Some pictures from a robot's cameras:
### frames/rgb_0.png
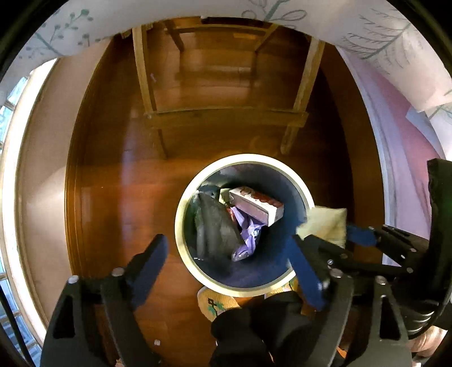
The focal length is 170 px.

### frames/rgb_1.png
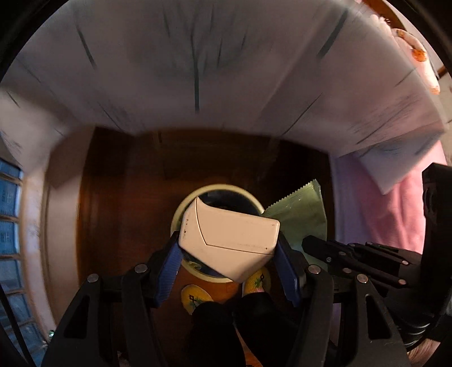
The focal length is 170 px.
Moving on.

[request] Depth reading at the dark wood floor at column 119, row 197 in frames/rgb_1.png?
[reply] About 58.7 centimeters
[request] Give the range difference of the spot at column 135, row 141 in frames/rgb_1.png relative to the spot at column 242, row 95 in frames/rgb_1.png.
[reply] About 50.5 centimeters
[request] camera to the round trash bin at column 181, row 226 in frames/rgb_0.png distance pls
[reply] About 24.4 centimeters
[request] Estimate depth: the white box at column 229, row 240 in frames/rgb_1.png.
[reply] About 9.4 centimeters
